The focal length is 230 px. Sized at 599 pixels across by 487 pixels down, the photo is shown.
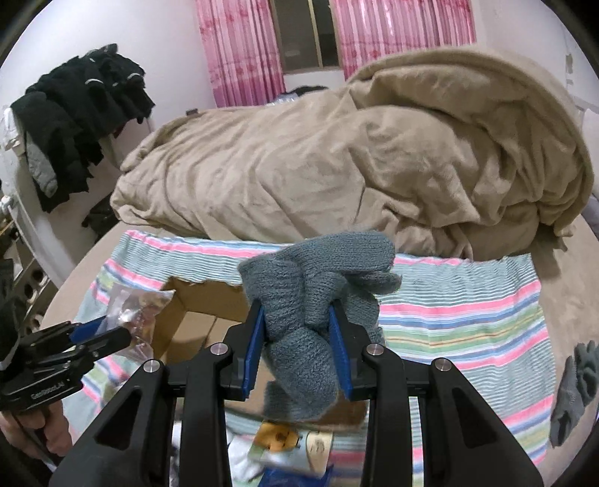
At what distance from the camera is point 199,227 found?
1.454 feet

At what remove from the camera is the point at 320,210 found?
322mm

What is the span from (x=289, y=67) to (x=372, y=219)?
266.8 centimetres

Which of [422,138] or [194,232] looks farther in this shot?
[194,232]

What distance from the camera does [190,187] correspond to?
446 millimetres

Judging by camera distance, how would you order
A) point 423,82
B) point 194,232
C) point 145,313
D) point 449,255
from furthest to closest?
point 194,232, point 449,255, point 423,82, point 145,313

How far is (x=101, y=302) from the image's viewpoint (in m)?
0.323

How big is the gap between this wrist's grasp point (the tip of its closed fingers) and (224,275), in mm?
240

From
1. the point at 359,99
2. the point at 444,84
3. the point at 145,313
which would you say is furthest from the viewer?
the point at 359,99

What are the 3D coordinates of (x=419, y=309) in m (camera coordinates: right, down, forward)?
(0.153, 0.078, 0.250)

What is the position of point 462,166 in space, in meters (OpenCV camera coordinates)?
(0.225, -0.107, 0.238)

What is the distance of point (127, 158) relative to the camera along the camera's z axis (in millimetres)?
555

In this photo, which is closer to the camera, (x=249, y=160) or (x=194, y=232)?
(x=249, y=160)

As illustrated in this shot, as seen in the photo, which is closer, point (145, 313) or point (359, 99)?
point (145, 313)

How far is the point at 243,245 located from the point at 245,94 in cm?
261.0

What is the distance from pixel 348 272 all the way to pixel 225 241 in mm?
310

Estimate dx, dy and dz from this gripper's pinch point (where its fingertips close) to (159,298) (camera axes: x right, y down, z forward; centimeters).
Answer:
(-12.7, 1.2, 5.3)

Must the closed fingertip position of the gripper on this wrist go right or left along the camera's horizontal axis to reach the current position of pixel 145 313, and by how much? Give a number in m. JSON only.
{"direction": "left", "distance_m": 0.135}

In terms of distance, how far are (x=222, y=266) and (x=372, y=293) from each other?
276 millimetres

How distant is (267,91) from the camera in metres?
2.155

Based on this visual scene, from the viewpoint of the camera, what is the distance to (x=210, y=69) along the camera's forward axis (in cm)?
206.1

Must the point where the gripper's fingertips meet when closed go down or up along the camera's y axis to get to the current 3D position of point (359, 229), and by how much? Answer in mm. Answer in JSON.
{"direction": "up", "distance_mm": 60}

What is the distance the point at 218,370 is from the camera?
66 mm

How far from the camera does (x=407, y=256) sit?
12.25 inches

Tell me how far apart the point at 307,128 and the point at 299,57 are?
2.453m

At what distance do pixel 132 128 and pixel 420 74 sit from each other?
1.922m

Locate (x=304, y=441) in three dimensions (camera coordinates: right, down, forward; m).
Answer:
(0.007, 0.162, 0.140)
